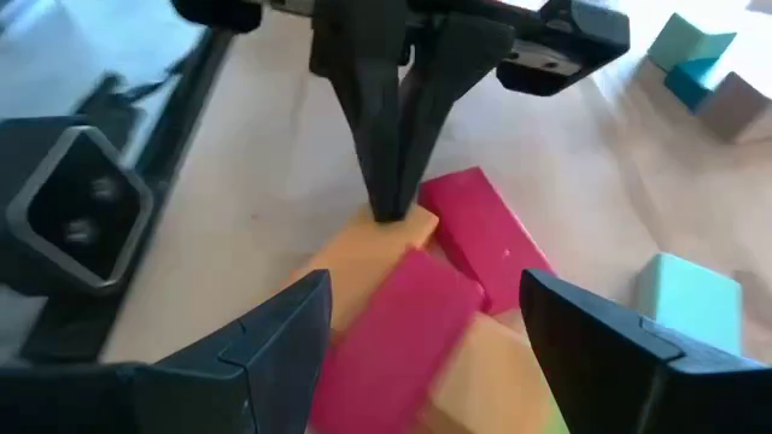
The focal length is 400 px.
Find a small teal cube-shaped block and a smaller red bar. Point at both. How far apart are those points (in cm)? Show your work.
Small teal cube-shaped block: at (690, 297), depth ≈ 14.1 cm
Smaller red bar: at (384, 362), depth ≈ 11.1 cm
Offset in the image plane ≈ 11.0 cm
Depth offset = 14.1 − 11.1 = 3.0 cm
Straight-line distance = √(offset in the image plane² + depth offset²) = √(11.0² + 3.0²) = 11.4 cm
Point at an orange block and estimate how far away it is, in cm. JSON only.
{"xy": [360, 254], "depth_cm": 14.1}
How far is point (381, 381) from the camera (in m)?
0.108
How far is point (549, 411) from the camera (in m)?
0.109
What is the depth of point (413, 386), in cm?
10.8
